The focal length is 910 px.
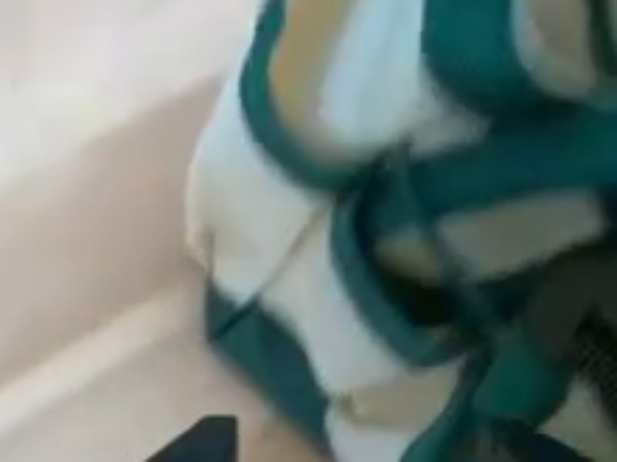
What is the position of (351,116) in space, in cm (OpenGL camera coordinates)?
(0.7, 1.8, -15.0)

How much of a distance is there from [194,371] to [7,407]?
0.05 m

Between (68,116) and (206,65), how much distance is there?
0.143 ft

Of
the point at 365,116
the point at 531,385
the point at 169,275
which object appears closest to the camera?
the point at 531,385

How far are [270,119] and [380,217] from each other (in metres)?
0.03

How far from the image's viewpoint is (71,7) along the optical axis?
0.883 feet

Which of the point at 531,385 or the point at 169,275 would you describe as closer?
the point at 531,385

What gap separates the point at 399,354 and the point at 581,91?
5.1 centimetres

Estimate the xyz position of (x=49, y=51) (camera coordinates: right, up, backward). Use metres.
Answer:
(-0.075, 0.051, -0.262)

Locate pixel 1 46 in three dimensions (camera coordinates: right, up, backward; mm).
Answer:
(-88, 53, -260)

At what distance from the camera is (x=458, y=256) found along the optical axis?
140 mm

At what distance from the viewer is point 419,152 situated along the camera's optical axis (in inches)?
5.64

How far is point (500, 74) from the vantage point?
5.18 inches

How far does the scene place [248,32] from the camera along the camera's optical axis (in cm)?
27.9

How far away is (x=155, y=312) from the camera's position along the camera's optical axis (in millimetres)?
243

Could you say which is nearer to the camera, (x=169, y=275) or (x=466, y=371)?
(x=466, y=371)

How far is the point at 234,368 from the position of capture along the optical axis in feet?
0.79

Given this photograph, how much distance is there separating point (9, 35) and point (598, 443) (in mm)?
206

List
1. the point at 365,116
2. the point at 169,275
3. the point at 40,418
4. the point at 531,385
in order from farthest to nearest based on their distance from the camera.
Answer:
the point at 169,275 → the point at 40,418 → the point at 365,116 → the point at 531,385

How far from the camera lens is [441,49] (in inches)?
5.33

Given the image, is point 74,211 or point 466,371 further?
point 74,211

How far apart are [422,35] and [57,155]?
0.14m

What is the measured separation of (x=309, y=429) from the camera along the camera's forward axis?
0.23 meters
